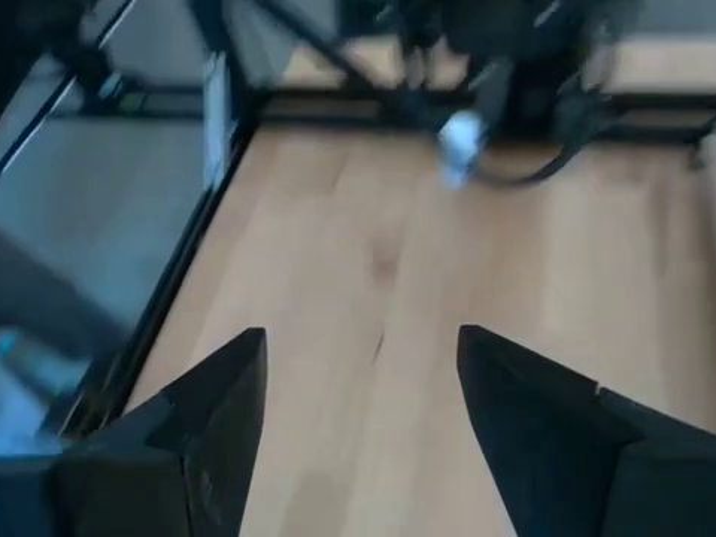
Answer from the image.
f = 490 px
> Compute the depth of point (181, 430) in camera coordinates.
Roughly 59 mm from the viewpoint.
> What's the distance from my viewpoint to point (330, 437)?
Estimated at 425 mm.
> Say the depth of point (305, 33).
Depth: 538 mm.
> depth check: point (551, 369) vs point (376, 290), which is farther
Point (376, 290) is the farther one.
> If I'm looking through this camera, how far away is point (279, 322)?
Maybe 495 mm.
